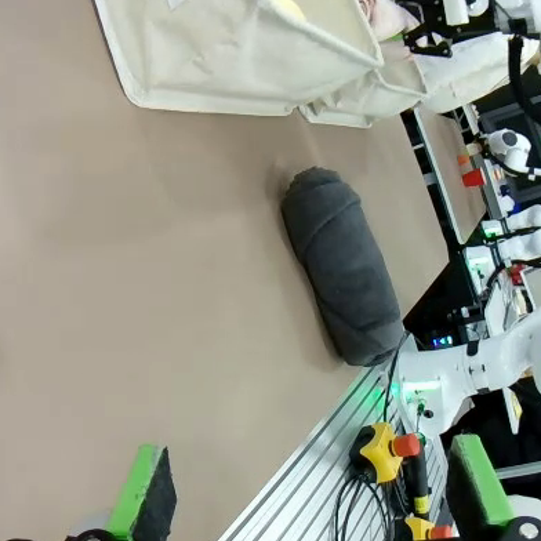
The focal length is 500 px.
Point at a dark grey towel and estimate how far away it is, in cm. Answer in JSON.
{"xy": [336, 247], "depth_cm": 48.6}
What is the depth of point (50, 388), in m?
0.25
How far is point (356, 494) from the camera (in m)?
0.78
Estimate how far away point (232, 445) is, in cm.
36.0
